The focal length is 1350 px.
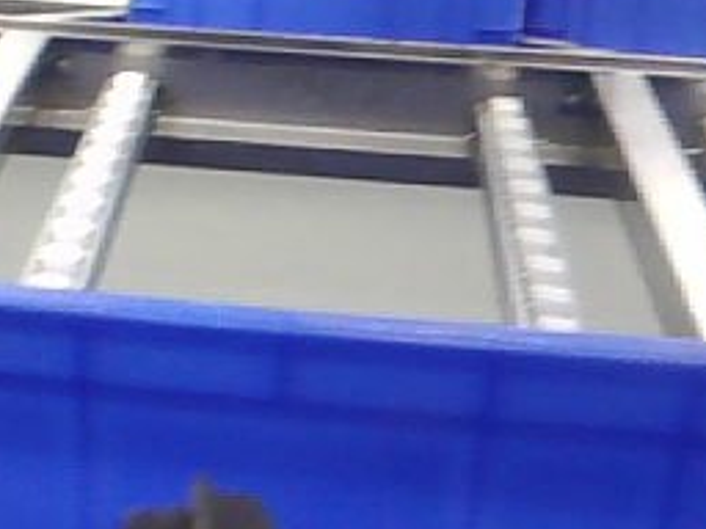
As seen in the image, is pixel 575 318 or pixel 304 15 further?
pixel 304 15

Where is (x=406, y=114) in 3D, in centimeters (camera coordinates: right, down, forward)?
(4.2, -11.8, 107.4)

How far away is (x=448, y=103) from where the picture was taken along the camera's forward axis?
1.071 metres

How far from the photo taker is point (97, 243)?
81.7cm

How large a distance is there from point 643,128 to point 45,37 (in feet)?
1.497

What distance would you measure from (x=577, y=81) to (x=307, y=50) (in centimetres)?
20.7

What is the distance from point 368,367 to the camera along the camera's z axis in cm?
45.2

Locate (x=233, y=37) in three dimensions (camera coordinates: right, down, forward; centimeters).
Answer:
(-9.5, -18.1, 106.6)

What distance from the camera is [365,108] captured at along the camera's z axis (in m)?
1.073

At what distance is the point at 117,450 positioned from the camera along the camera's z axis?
47.1 centimetres

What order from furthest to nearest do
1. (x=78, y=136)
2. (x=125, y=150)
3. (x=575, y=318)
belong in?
(x=78, y=136)
(x=125, y=150)
(x=575, y=318)

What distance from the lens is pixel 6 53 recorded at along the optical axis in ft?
3.332

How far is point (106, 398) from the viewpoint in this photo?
460 millimetres

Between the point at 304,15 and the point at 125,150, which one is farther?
the point at 304,15

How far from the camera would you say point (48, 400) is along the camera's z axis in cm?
46.1

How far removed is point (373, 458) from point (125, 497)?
0.090 meters

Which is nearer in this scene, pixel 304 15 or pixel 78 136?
pixel 78 136

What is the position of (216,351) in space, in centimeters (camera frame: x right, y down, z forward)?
(-4.5, 2.9, 44.9)

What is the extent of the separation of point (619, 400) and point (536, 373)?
0.029 metres

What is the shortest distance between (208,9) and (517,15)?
31.3 cm

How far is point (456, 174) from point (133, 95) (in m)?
0.258

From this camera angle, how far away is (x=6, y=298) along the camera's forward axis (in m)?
0.445

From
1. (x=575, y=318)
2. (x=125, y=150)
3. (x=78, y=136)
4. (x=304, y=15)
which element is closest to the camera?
(x=575, y=318)
